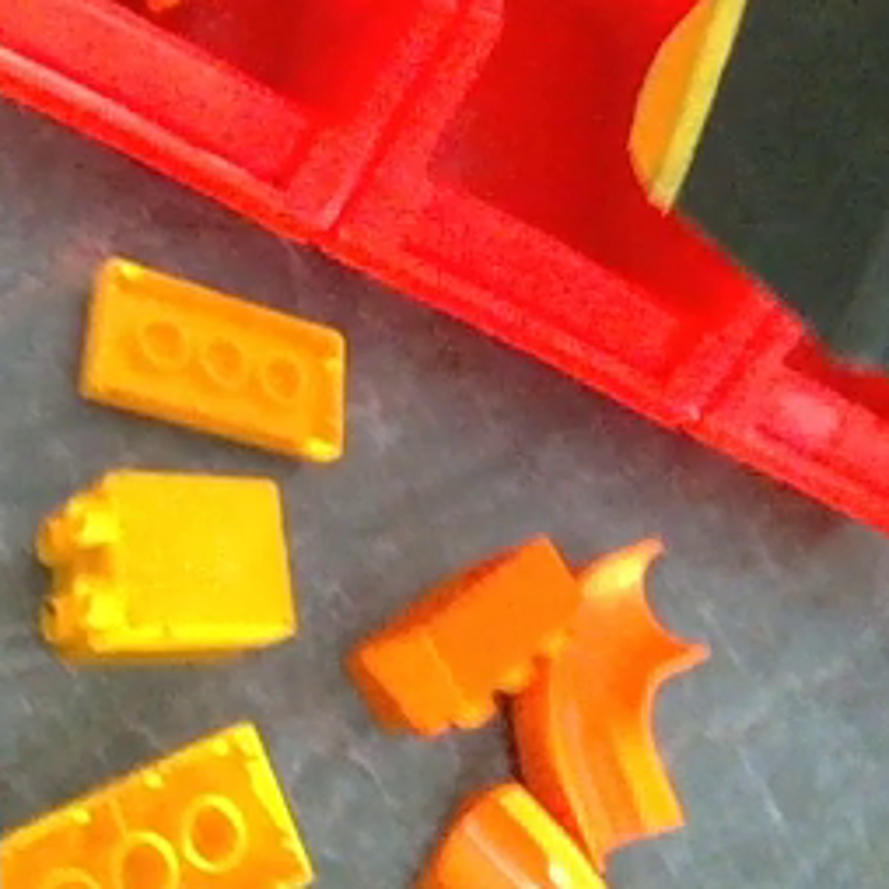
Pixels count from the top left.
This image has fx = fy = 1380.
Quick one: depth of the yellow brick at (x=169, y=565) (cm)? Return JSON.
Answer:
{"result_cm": 26.9}
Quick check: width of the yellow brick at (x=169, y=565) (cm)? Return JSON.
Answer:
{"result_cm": 4.8}
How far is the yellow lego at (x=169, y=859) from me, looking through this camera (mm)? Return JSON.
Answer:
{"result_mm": 252}
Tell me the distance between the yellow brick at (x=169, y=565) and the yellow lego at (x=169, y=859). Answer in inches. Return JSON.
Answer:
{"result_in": 2.1}
